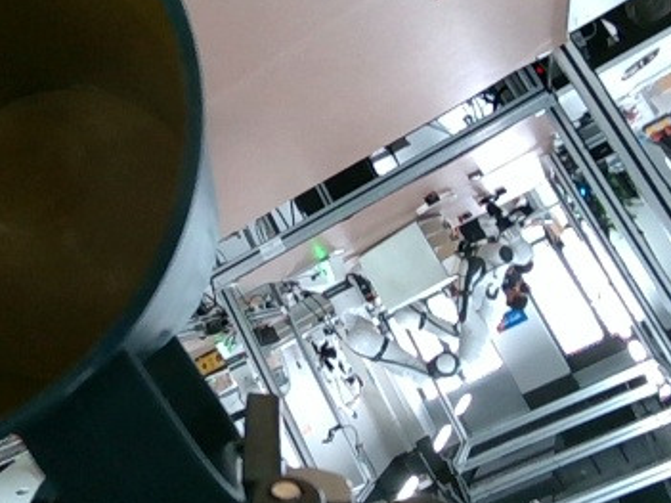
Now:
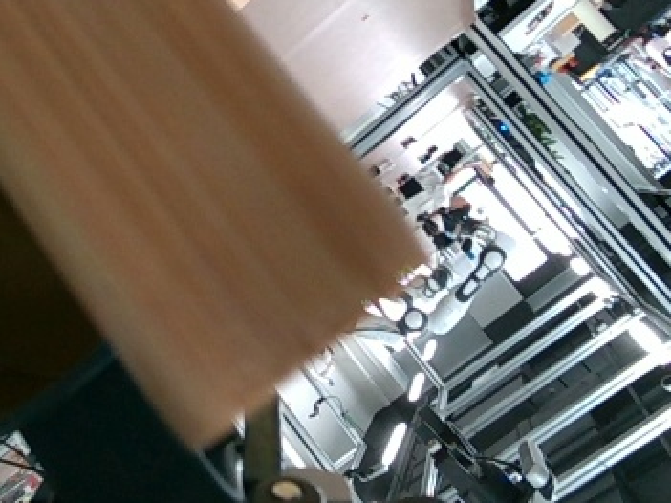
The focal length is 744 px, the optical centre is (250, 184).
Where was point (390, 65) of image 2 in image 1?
[464, 71]
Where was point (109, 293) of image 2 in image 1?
moved
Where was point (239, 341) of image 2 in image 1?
out of view
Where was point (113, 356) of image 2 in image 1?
on the gripper
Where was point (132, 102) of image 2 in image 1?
out of view
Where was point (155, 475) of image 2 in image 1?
on the gripper
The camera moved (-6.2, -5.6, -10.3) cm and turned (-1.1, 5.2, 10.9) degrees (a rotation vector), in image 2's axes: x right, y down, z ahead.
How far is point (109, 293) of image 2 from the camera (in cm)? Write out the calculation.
Same point in image 1: it moved, so can't triangulate
Estimated depth ~ 6.6 cm
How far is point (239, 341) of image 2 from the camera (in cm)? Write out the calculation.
Same point in image 1: out of view, so can't triangulate
Estimated depth ~ 6.5 cm
